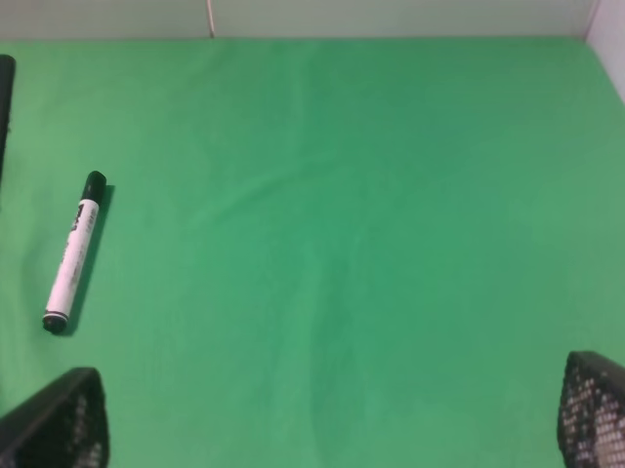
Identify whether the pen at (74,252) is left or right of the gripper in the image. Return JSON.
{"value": "left"}

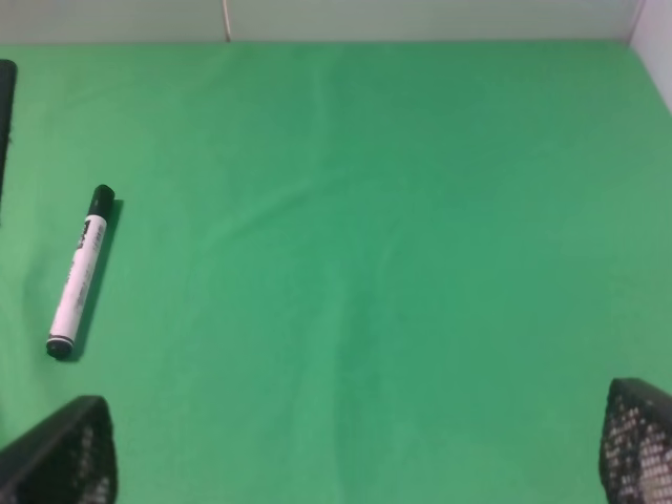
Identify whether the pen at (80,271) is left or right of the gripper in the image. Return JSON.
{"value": "left"}

